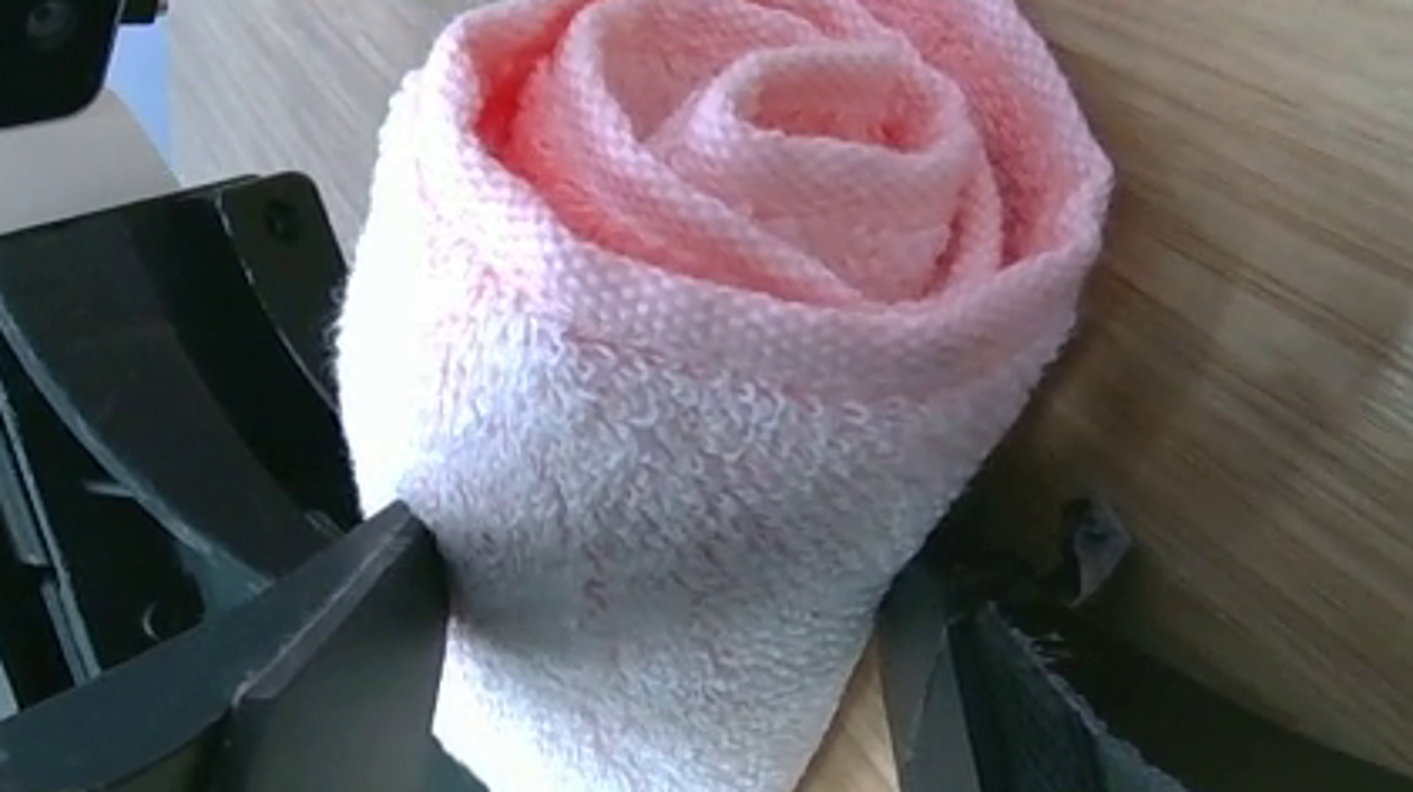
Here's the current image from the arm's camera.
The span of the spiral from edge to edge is 7.6cm.
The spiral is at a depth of 10.8cm.
